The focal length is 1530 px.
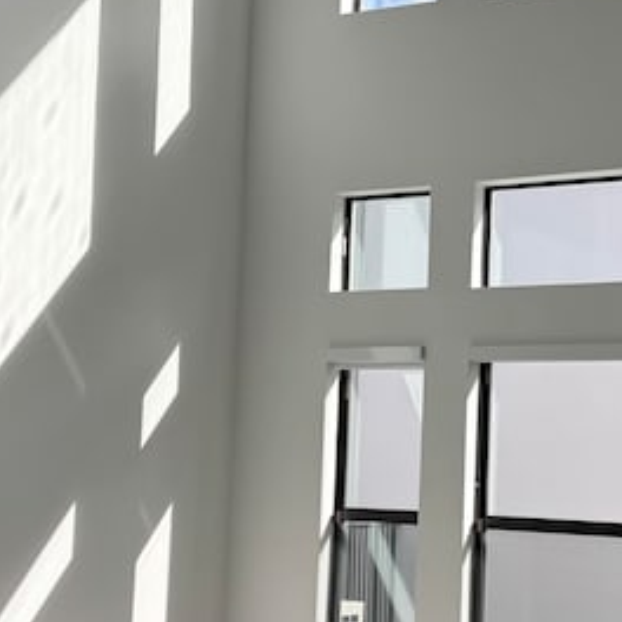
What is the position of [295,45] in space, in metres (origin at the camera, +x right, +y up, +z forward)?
(-0.08, 1.40, 8.11)

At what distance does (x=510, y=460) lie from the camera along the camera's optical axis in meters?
7.26

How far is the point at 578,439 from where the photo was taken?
7052 mm

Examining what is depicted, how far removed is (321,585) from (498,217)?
6.73 feet

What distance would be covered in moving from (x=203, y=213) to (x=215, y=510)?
5.05ft

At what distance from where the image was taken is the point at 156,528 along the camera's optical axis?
297 inches

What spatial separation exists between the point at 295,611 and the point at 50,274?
216 cm

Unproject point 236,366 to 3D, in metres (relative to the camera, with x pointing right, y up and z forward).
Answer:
(-0.39, -0.29, 8.09)

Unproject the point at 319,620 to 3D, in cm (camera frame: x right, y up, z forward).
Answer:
(4, -156, 768)

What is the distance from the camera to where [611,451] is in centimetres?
696

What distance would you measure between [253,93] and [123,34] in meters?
1.00

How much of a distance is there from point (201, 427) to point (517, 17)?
102 inches

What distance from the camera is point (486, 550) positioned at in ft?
23.9

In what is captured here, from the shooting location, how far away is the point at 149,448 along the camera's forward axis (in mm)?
7513

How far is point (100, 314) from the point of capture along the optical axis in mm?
7246

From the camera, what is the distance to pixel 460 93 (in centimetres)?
749

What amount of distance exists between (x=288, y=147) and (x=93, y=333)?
1568 millimetres

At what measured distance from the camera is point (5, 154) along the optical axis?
22.2ft
